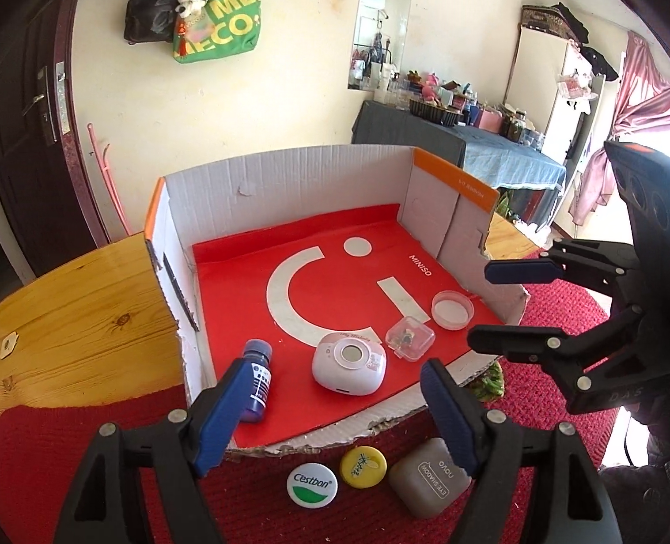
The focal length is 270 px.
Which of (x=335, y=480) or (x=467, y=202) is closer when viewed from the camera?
(x=335, y=480)

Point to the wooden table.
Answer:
(79, 319)

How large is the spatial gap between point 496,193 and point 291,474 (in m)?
0.277

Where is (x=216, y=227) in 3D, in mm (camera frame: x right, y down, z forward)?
(-121, -47, 257)

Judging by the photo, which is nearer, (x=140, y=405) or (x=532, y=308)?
(x=140, y=405)

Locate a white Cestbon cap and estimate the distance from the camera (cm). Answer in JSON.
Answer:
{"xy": [312, 485], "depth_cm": 12.6}

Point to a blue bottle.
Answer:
(256,384)

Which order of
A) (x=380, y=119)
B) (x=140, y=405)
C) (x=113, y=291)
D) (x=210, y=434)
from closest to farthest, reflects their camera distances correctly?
1. (x=210, y=434)
2. (x=140, y=405)
3. (x=113, y=291)
4. (x=380, y=119)

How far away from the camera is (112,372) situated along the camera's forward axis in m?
0.173

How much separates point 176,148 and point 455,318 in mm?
1246

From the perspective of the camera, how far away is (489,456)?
0.168 feet

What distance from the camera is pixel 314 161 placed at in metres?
0.267

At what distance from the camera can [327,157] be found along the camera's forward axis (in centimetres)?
27.0

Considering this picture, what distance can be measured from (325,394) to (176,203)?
21.2cm

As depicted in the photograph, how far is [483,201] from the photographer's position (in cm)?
22.7

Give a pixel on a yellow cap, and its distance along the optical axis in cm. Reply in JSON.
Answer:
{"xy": [363, 466], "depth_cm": 13.7}

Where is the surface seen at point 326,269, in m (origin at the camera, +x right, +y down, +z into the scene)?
(-0.009, -0.003, 0.286)

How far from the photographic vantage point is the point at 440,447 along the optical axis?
143 millimetres

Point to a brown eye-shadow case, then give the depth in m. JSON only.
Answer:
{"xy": [429, 481], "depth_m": 0.125}

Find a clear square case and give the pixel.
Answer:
(409, 338)

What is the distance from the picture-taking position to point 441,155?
34.42 inches

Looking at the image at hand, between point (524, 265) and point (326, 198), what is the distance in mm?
215

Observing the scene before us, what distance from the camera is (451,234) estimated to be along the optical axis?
0.933 feet
